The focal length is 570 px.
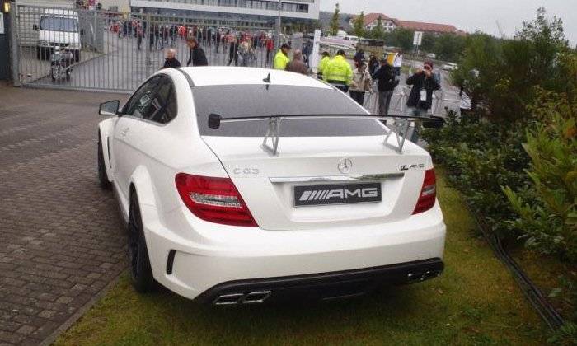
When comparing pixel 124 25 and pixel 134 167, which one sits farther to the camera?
pixel 124 25

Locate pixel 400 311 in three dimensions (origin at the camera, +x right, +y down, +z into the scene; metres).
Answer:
(0.76, 0.95, 3.92)

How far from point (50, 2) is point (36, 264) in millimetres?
26861

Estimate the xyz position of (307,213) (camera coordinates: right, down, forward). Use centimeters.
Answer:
(11, 23, 320)

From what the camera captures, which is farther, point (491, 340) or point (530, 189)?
point (530, 189)

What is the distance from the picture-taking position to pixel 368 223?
3.33 metres

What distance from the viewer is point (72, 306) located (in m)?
3.77

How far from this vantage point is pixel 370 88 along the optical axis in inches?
583

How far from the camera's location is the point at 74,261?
14.9ft

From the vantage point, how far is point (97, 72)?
2050 centimetres

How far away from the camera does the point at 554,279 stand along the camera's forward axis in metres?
4.70

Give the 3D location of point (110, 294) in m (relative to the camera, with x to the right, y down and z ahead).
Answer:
(-1.22, 0.84, 3.96)

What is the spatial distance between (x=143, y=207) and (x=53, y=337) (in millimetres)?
914

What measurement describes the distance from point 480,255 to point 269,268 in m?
2.78

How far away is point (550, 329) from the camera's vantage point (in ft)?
11.8

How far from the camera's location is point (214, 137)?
344 cm

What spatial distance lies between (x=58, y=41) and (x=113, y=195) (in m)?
13.6

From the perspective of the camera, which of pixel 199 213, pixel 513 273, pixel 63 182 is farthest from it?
pixel 63 182

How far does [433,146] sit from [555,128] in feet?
19.0

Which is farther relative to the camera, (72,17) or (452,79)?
(72,17)

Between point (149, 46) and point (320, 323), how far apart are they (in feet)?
53.2

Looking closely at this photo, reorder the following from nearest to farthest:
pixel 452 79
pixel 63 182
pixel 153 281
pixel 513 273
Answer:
pixel 153 281
pixel 513 273
pixel 63 182
pixel 452 79

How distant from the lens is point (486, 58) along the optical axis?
25.6 feet
